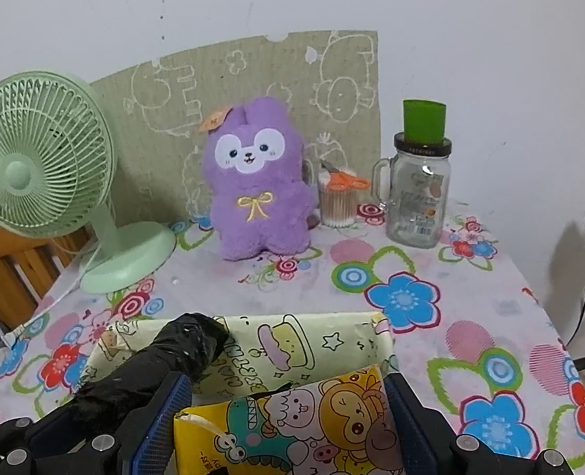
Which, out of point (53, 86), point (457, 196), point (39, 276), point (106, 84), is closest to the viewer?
point (53, 86)

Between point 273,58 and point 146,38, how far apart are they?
19.8cm

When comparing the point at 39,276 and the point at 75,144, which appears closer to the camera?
the point at 75,144

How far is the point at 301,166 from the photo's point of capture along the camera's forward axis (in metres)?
0.421

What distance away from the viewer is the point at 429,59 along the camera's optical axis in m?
0.401

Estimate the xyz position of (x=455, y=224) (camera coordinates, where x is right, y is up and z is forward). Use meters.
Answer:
(0.248, 0.027, 0.449)

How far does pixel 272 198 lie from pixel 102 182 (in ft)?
0.678

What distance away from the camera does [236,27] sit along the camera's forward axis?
38.7 centimetres

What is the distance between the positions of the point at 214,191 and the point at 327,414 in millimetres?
369

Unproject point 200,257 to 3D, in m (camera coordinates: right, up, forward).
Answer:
(-0.130, -0.026, 0.440)

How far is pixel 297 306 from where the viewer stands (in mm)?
338

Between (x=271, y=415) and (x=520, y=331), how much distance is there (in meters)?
0.310

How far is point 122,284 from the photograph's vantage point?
40.0 cm

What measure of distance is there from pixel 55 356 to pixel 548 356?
0.565 metres

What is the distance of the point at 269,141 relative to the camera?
40.3cm

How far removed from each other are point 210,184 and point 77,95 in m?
0.217

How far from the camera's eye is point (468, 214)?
47.5 centimetres

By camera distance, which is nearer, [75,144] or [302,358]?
[302,358]

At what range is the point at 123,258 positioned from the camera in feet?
1.398

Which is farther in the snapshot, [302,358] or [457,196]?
[457,196]

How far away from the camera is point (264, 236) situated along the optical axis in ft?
1.323

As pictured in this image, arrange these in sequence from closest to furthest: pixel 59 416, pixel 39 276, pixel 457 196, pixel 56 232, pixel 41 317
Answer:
pixel 59 416
pixel 56 232
pixel 41 317
pixel 457 196
pixel 39 276

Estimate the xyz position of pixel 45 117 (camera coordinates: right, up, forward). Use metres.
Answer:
(-0.245, 0.137, 0.240)
